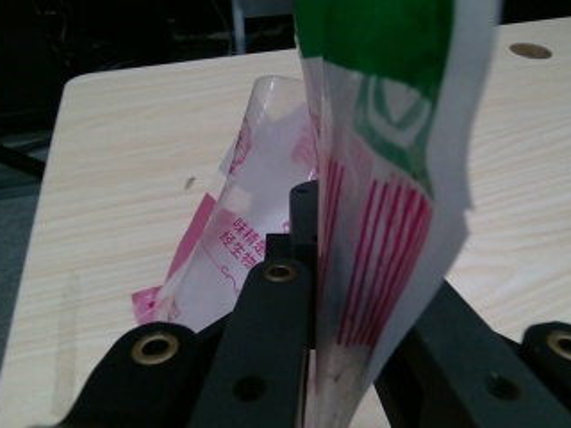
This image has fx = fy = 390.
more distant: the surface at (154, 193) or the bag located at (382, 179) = The surface at (154, 193).
